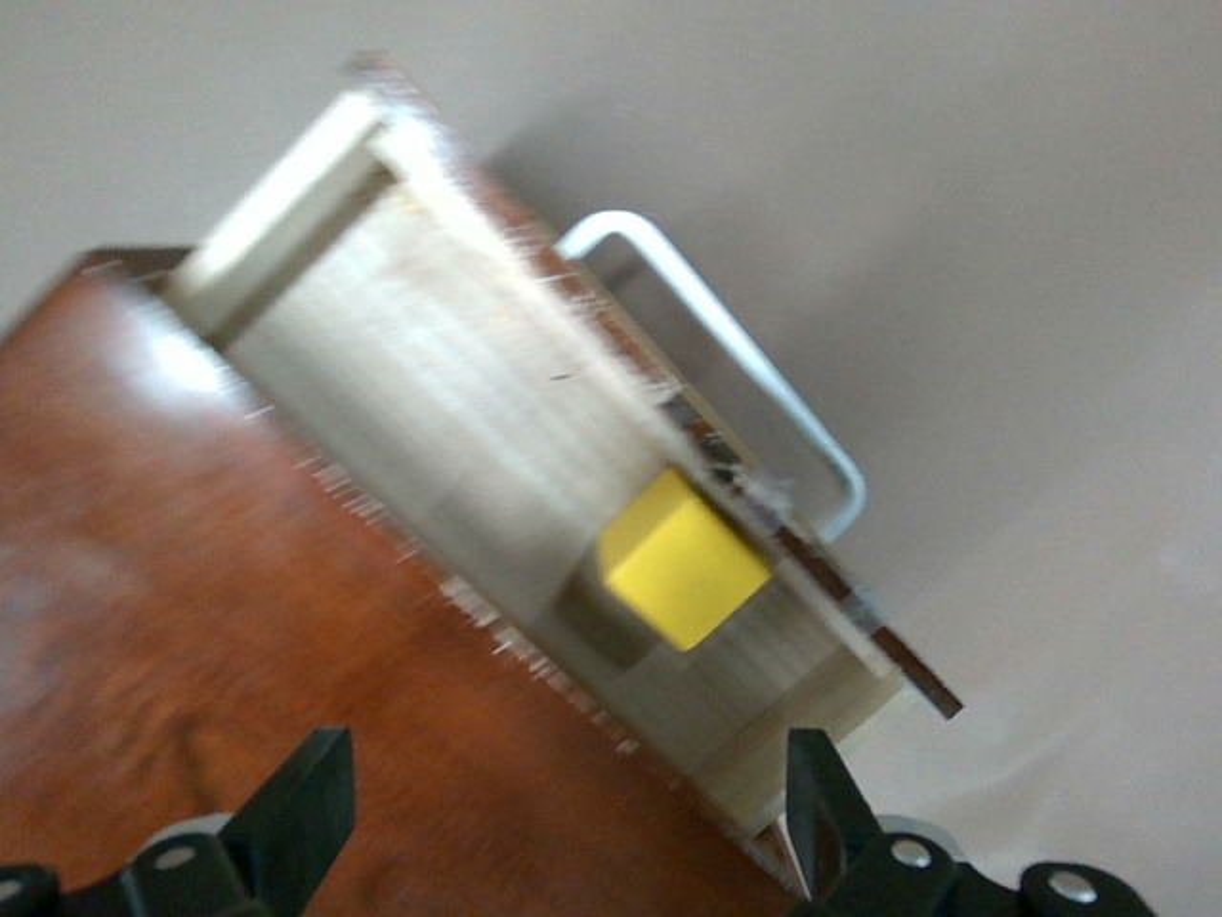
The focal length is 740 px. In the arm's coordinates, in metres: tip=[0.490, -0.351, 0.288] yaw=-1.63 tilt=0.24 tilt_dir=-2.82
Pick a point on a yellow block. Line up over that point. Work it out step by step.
Yellow block: pixel (676, 564)
Where the gripper would land: (558, 510)
Offset right in the picture ≈ 0.042 m
Offset up in the picture ≈ -0.008 m
Picture right, in the arm's axes = (cos(yaw), sin(yaw)) = (cos(-1.63), sin(-1.63)) = (-0.059, -0.998)
Picture up, in the arm's axes = (-sin(yaw), cos(yaw)) = (0.998, -0.059)
Move = offset right · picture right + offset up · picture up = 0.042 · (-0.059, -0.998) + (-0.008) · (0.998, -0.059) = (-0.010, -0.041) m
New position = tip + move = (0.490, -0.351) + (-0.010, -0.041) = (0.480, -0.392) m
Distance to move = √((-0.010)² + (-0.041)²) = 0.042 m
Already lined up (within 0.02 m)? 0.042 ≥ 0.02, so no
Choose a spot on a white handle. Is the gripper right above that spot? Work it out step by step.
White handle: pixel (837, 520)
Where the gripper would land: (558, 510)
Offset right in the picture ≈ 0.180 m
Offset up in the picture ≈ -0.074 m
Picture right, in the arm's axes = (cos(yaw), sin(yaw)) = (cos(-1.63), sin(-1.63)) = (-0.059, -0.998)
Picture up, in the arm's axes = (-sin(yaw), cos(yaw)) = (0.998, -0.059)
Move = offset right · picture right + offset up · picture up = 0.180 · (-0.059, -0.998) + (-0.074) · (0.998, -0.059) = (-0.084, -0.175) m
New position = tip + move = (0.490, -0.351) + (-0.084, -0.175) = (0.406, -0.526) m
Distance to move = √((-0.084)² + (-0.175)²) = 0.194 m
Lined up (within 0.02 m)? 0.194 ≥ 0.02, so no
